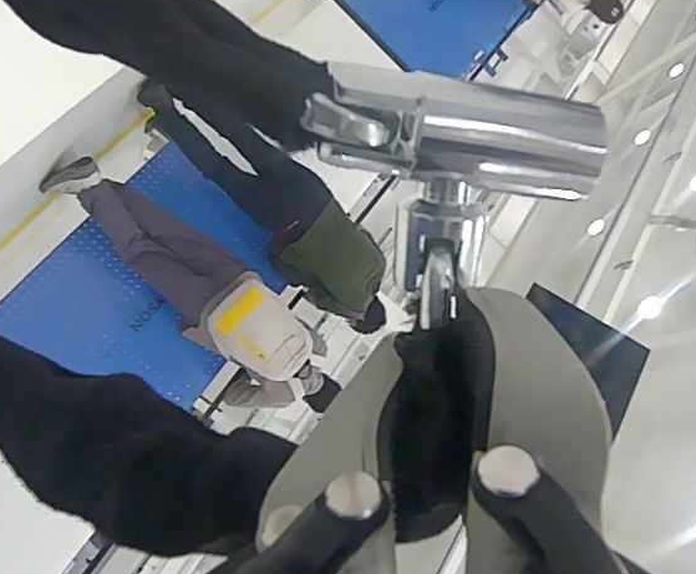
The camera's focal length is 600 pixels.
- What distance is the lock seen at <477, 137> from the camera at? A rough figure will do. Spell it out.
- ten centimetres
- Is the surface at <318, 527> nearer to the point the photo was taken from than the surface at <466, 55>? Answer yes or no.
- yes
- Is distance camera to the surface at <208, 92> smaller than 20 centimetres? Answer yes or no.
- yes
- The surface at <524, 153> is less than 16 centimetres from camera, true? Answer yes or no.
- yes
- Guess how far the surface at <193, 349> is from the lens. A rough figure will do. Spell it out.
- two hundred ninety-six centimetres
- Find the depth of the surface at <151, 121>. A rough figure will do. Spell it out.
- three hundred twenty-four centimetres
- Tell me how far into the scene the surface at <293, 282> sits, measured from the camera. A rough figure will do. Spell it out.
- two hundred eighty-six centimetres
